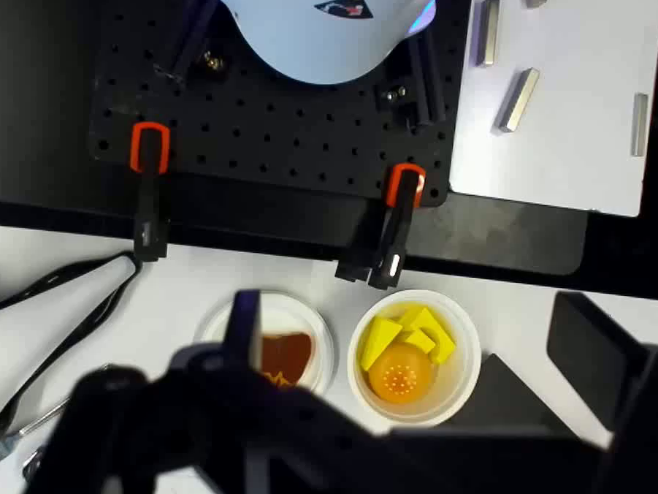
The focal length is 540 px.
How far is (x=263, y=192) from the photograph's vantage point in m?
0.52

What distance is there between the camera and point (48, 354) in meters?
0.52

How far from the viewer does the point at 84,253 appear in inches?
20.58

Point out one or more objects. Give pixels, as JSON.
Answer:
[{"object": "laptop", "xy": [512, 405]}]

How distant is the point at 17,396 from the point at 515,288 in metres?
0.53

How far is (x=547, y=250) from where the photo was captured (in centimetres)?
60.7

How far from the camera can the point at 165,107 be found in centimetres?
48.7

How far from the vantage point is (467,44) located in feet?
1.88

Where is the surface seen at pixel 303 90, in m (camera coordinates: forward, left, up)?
(0.513, 0.025, 0.149)

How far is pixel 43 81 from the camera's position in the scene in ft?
1.65

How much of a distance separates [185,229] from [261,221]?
0.275 feet

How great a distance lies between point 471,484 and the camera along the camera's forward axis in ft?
0.28

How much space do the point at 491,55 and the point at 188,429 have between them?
0.55m

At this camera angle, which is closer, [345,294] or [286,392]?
[286,392]

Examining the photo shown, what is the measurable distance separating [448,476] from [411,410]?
47.0 centimetres

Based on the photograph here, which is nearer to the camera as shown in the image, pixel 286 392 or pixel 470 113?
pixel 286 392

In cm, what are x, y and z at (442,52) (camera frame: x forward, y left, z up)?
(53.9, -11.2, 19.2)
